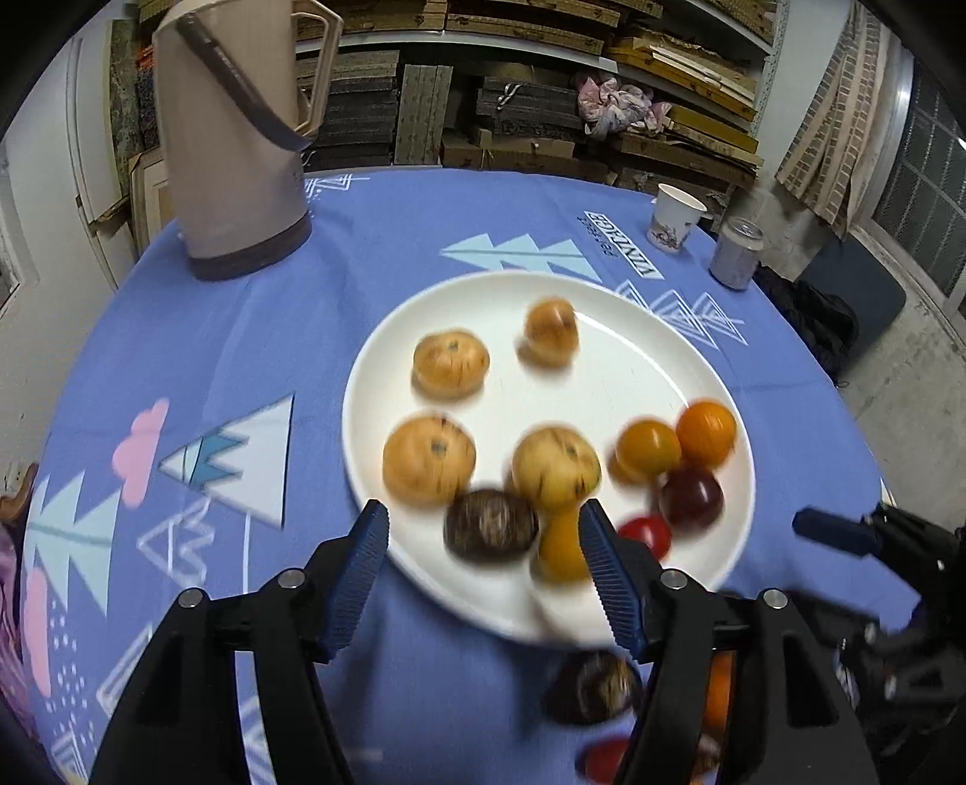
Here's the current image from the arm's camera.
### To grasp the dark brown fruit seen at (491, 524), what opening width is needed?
About 44mm across.

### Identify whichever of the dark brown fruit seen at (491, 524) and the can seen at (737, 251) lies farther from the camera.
My answer is the can.

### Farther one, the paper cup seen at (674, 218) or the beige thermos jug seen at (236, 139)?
I think the paper cup.

